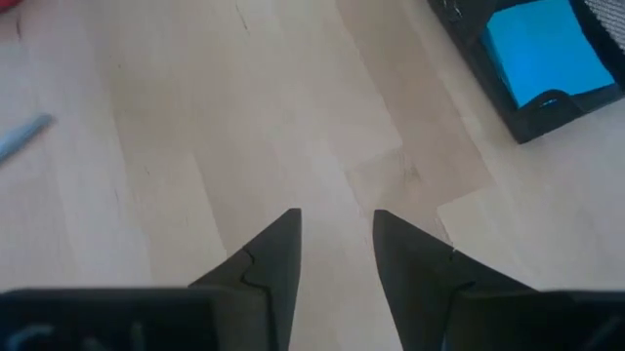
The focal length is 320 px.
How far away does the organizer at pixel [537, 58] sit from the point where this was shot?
Roughly 22.6cm.
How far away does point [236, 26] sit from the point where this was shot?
Roughly 24.7cm.
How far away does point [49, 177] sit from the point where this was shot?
Roughly 22.0cm.
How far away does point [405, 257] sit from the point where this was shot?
Roughly 7.8cm.
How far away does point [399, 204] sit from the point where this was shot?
Roughly 21.5cm.
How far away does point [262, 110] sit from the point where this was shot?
Roughly 23.1cm.
